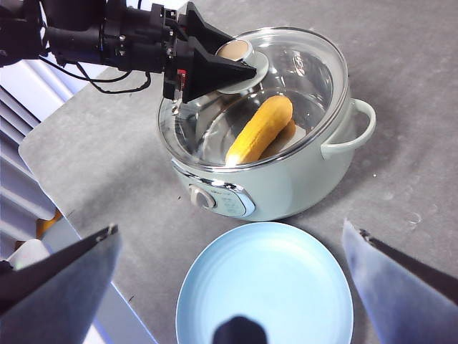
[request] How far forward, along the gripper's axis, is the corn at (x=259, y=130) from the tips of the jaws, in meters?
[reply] ~0.296 m
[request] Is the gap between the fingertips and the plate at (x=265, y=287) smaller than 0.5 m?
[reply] yep
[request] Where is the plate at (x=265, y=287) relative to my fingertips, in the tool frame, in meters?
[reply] right by 0.036 m, down by 0.194 m and forward by 0.190 m
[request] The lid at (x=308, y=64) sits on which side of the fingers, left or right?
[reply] right
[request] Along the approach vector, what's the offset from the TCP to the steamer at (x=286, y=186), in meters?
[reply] ~0.207 m
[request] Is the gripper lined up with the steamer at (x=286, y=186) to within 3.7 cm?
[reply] nope
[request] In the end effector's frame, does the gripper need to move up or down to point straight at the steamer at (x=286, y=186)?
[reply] down
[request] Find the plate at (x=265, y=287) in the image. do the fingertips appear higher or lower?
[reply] higher
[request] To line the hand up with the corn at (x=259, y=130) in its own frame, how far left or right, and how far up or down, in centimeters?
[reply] right by 3.3 cm and down by 3.1 cm
